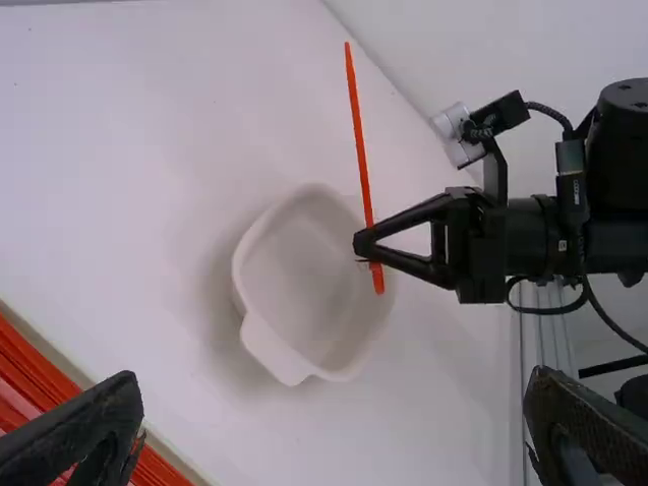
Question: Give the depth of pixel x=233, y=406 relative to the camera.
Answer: 279 mm

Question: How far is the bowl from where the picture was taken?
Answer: 359 mm

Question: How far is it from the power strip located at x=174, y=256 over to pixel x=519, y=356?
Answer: This image doesn't seem to have a power strip in it.

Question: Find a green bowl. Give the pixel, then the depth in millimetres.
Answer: I can't find the green bowl in this picture.

